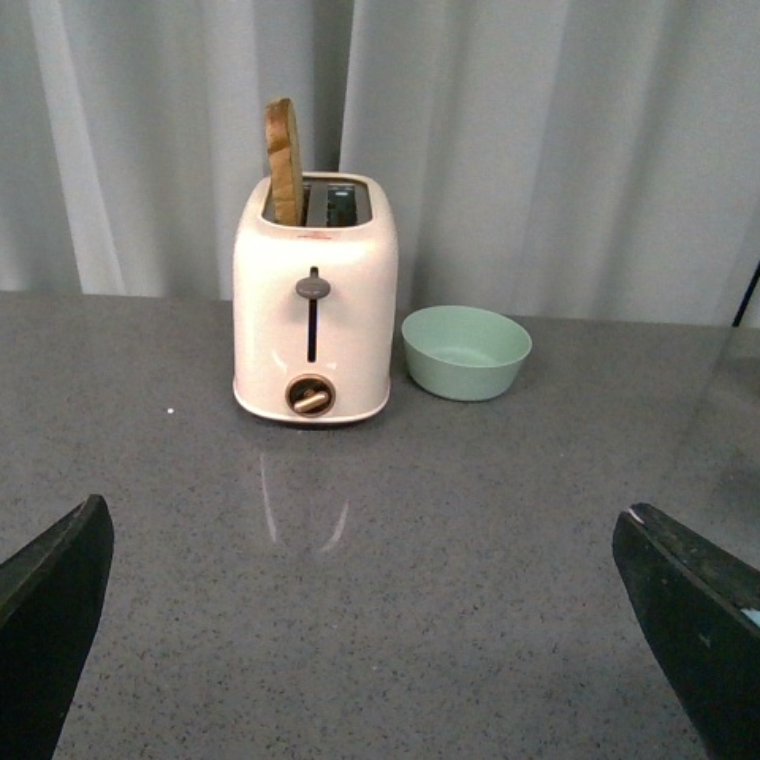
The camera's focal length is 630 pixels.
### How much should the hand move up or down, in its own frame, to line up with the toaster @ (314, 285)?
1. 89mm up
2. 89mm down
2

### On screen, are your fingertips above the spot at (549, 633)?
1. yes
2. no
1

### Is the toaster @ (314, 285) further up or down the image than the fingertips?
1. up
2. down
1

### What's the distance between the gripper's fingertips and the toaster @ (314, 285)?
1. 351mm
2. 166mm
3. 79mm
1

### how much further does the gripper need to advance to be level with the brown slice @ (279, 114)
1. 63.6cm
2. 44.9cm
2

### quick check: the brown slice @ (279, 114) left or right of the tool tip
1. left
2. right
1

